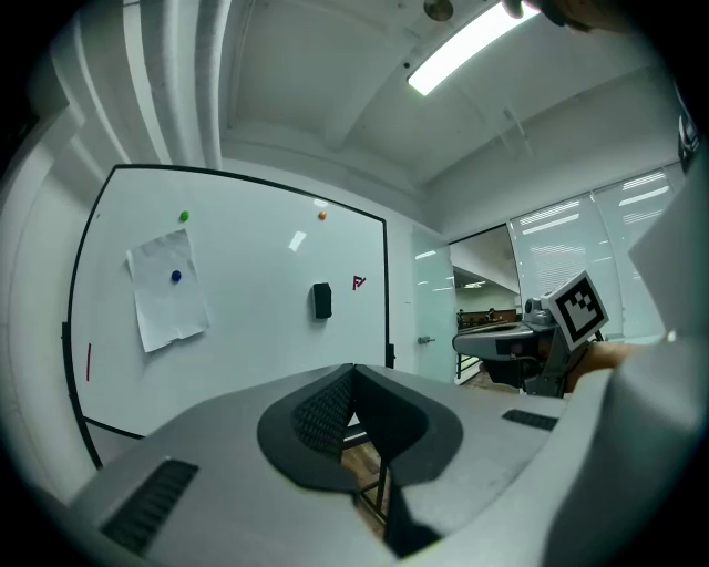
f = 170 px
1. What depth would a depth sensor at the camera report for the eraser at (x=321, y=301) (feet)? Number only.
1.7
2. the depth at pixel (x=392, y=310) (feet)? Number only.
5.5
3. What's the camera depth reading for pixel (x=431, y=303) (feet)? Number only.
6.6
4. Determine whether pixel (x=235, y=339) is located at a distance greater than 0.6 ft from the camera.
Yes.
